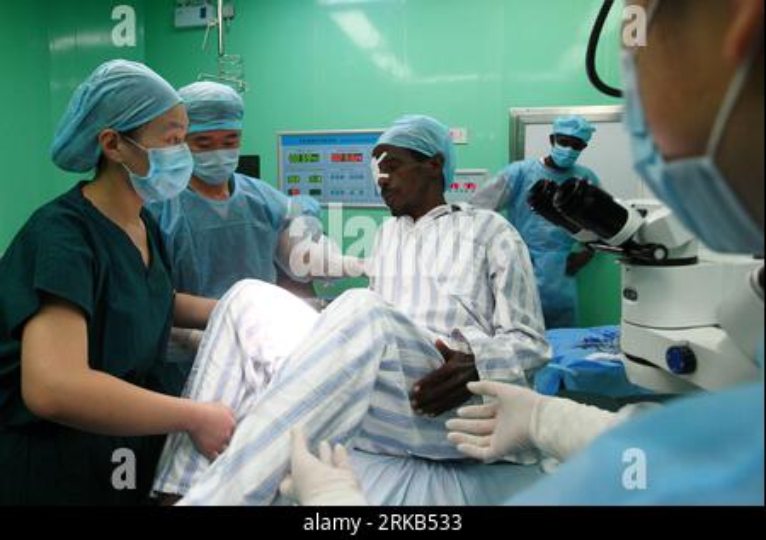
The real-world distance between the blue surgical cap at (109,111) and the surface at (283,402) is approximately 0.6 meters.
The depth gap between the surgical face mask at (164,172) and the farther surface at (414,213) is 0.5 meters.
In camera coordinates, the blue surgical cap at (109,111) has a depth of 1.6 meters.
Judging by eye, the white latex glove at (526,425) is 1.4 meters from the camera.
